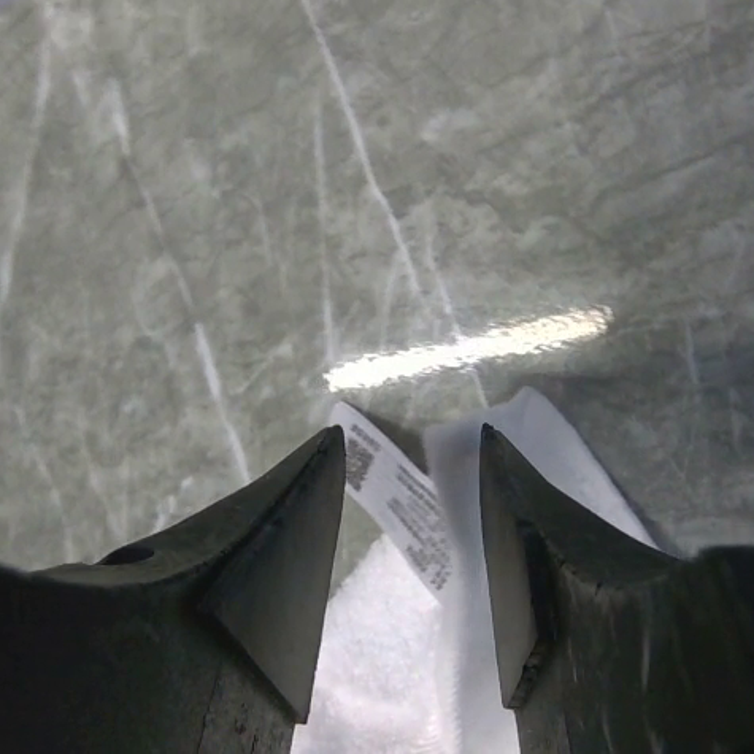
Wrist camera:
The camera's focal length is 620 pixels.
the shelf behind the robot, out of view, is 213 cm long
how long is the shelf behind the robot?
213 cm
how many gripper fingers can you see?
there are two.
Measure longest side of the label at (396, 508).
7 centimeters
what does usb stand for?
universal serial bus
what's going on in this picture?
a robot gripper is reaching over some white fabric with a printed tag, lying on a scuffed, shiny surface.
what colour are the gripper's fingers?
they're black.
